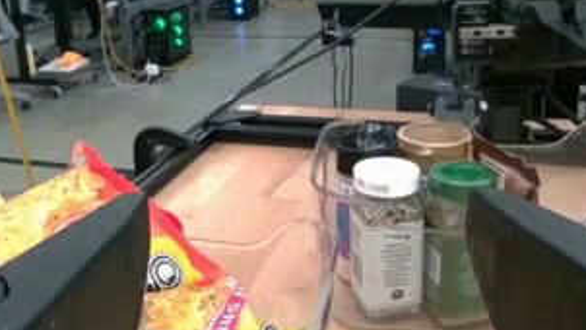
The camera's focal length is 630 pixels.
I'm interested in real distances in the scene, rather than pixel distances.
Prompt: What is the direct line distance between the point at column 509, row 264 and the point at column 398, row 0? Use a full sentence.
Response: The vector from the point at column 509, row 264 to the point at column 398, row 0 has a length of 107.7 cm.

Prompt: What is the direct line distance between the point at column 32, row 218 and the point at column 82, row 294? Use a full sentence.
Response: The vector from the point at column 32, row 218 to the point at column 82, row 294 has a length of 26.7 cm.

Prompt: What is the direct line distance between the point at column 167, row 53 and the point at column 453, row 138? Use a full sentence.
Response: The vector from the point at column 167, row 53 to the point at column 453, row 138 has a length of 428.5 cm.

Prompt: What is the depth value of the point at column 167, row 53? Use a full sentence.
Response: The distance between the lens and the point at column 167, row 53 is 454.8 cm.

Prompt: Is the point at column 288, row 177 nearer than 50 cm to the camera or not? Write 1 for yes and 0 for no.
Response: 0

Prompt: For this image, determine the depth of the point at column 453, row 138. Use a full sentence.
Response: The point at column 453, row 138 has a depth from the camera of 47.1 cm.

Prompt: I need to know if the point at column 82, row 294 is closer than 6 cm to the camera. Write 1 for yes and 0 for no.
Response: 0

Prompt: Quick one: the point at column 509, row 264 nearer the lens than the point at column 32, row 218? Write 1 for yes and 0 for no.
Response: 1

